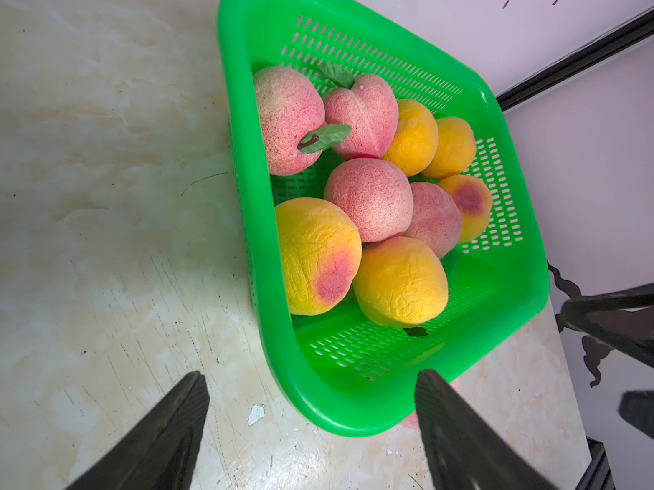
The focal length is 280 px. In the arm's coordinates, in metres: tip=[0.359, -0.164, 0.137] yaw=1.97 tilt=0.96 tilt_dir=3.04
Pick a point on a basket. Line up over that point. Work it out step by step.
Basket: pixel (345, 365)
Going straight down, the gripper lands at: (269, 378)
Error right in the picture ≈ 0.071 m
Error up in the picture ≈ -0.002 m
Picture right, in the arm's axes = (cos(yaw), sin(yaw)) = (cos(1.97), sin(1.97)) = (-0.389, 0.921)
Picture up, in the arm's axes = (-sin(yaw), cos(yaw)) = (-0.921, -0.389)
Move = error right · picture right + error up · picture up = 0.071 · (-0.389, 0.921) + (-0.002) · (-0.921, -0.389) = (-0.026, 0.066) m
Target = tip + move = (0.359, -0.164) + (-0.026, 0.066) = (0.333, -0.098) m
Length of the move = √((-0.026)² + 0.066²) = 0.071 m
Lined up before the move (within 0.02 m)? 0.071 ≥ 0.02, so no
